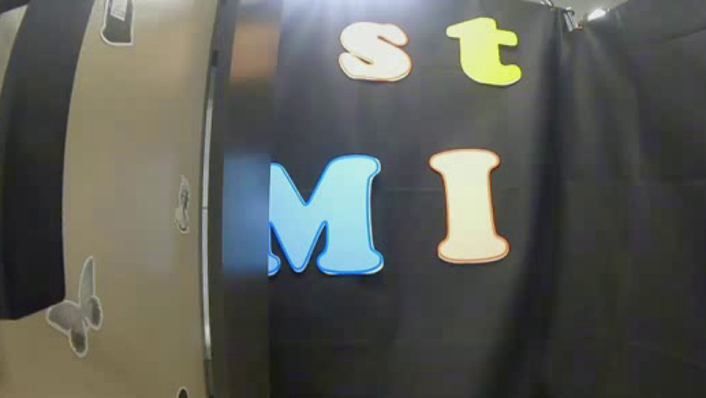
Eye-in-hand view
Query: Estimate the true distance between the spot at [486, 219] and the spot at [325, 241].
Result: The distance of the spot at [486, 219] from the spot at [325, 241] is about 36.5 centimeters.
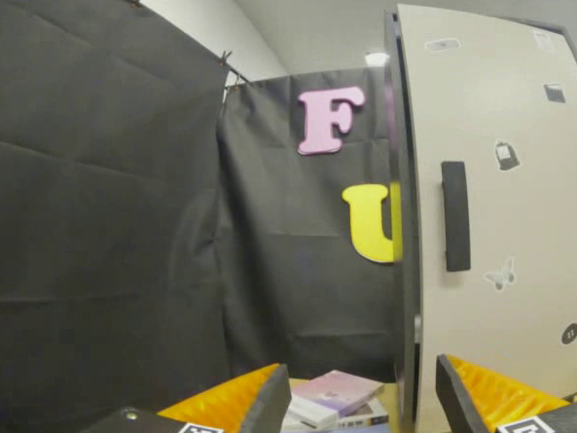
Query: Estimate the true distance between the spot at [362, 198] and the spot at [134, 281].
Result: The distance of the spot at [362, 198] from the spot at [134, 281] is about 80.4 centimeters.
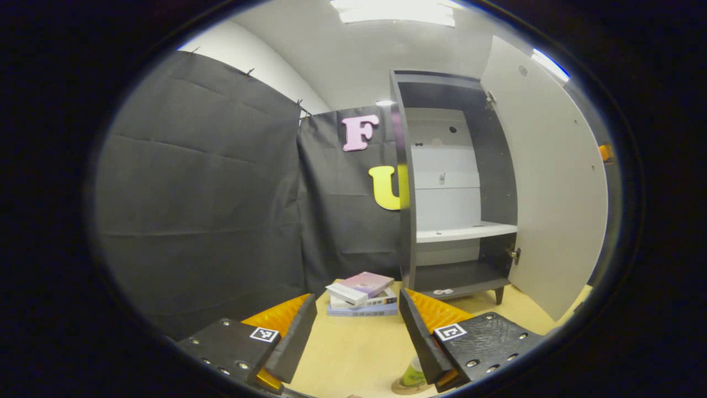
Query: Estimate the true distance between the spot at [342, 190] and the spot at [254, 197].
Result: The distance of the spot at [342, 190] from the spot at [254, 197] is about 52.6 centimeters.
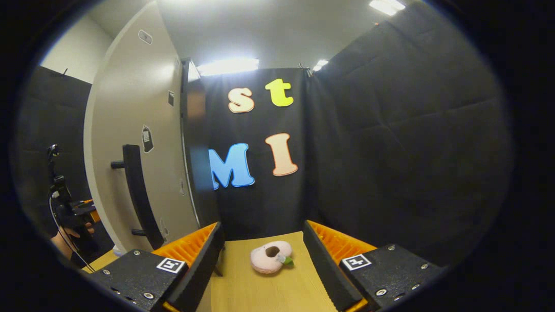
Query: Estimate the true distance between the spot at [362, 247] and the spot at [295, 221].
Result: The distance of the spot at [362, 247] from the spot at [295, 221] is about 99.6 centimeters.
